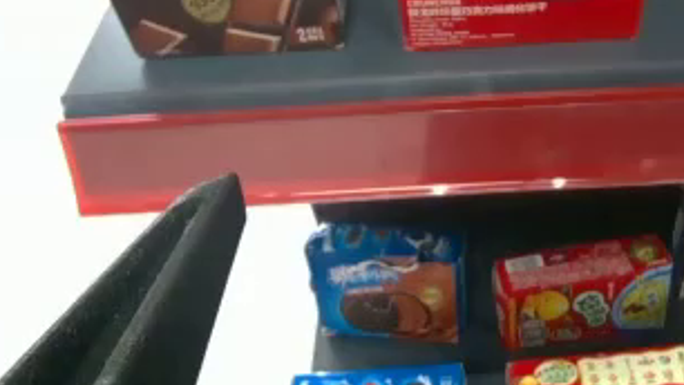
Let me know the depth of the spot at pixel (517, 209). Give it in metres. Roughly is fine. It's 0.62 m away.
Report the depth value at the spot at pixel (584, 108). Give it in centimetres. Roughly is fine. Estimated at 27 cm.
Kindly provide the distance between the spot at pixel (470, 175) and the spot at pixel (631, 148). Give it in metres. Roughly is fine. Estimated: 0.06 m.
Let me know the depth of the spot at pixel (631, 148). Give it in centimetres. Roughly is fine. I'd say 27 cm.
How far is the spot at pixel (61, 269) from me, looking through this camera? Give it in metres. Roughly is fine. I'd say 1.36 m.
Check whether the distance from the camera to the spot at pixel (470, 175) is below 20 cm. no
